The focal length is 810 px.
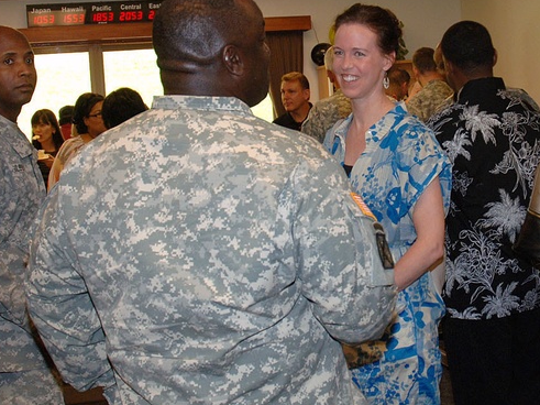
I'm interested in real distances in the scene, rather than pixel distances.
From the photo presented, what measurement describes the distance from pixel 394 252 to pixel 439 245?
123 millimetres

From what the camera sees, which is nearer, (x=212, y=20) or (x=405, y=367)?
(x=212, y=20)

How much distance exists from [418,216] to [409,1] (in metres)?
7.36

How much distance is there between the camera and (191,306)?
1.33 metres

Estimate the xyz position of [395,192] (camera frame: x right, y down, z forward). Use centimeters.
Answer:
(34, -3, 218)

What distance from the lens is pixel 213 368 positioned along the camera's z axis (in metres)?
1.36

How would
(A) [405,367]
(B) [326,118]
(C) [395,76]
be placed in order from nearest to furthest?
(A) [405,367] → (B) [326,118] → (C) [395,76]

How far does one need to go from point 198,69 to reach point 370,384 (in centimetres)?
114

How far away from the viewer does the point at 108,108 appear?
137 inches

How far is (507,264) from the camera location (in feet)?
8.48

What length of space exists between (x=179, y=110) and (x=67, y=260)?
1.14 ft

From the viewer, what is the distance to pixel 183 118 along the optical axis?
1.37m

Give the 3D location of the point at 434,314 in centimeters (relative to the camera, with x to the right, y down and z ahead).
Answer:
(45, 31, 222)

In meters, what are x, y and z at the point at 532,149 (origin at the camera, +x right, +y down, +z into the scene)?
(0.85, -0.17, 2.61)

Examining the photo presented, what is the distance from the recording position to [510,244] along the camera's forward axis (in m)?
2.59

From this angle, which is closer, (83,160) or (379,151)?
(83,160)

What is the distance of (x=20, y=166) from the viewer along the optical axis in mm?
2505

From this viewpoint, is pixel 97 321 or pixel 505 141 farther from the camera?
pixel 505 141

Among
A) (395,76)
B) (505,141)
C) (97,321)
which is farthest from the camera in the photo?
(395,76)

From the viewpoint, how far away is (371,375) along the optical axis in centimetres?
219

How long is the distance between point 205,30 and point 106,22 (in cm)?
731

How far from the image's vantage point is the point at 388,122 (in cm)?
225

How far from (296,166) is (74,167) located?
0.40 metres
